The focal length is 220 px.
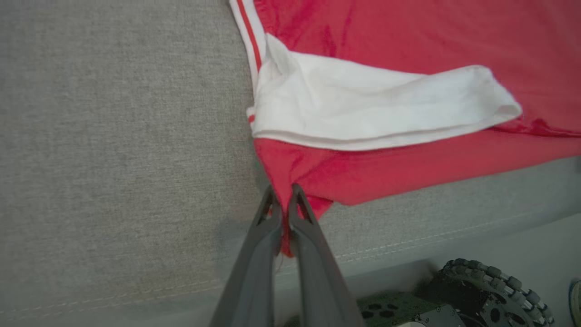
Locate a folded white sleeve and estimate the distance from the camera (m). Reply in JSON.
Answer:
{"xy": [372, 107], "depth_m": 0.138}

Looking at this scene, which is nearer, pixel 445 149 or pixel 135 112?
pixel 135 112

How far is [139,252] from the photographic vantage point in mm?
119

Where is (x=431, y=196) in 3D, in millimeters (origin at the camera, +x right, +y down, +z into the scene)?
(108, 29, 165)

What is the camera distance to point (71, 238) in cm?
10.9

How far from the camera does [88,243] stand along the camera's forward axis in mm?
111

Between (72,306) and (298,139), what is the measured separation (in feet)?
0.502

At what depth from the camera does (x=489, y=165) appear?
0.164 metres

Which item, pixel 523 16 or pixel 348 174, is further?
pixel 523 16

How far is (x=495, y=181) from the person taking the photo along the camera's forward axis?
17.7cm

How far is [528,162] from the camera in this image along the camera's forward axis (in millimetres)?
173

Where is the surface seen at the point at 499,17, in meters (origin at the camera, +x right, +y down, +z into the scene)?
(0.183, -0.122, 0.180)

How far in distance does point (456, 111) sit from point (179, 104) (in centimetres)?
18.1

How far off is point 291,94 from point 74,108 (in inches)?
4.42

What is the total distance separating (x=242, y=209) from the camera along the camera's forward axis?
0.131m

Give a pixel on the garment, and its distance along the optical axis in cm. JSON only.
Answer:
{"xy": [408, 104], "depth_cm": 14.4}

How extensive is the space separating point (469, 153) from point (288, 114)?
0.140m

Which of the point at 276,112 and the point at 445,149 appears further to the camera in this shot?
the point at 445,149

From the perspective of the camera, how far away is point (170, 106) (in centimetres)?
12.1
